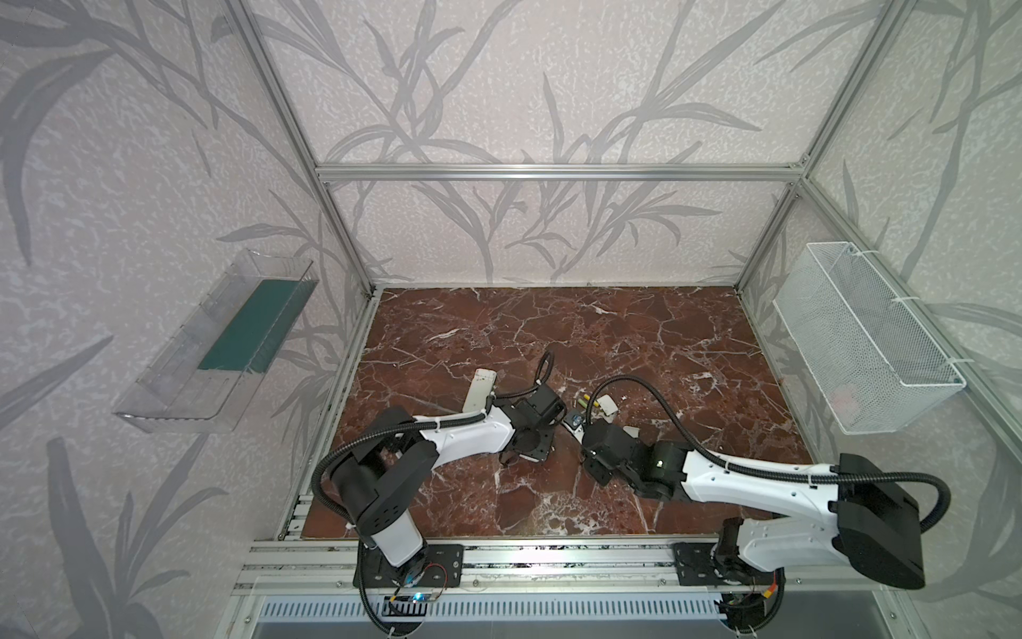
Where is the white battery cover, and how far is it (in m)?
(606, 403), 0.985 m
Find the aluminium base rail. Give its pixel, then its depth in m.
(269, 566), 0.769 m
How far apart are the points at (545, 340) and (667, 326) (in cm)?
36.7
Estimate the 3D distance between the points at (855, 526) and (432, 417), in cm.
49.8
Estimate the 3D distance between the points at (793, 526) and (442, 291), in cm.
103.2
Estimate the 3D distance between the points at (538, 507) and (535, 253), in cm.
70.7
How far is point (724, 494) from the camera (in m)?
0.54
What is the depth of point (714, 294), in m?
1.24
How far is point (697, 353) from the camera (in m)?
1.09
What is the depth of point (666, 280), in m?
1.29
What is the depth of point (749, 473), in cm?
50.5
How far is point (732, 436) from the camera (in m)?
0.93
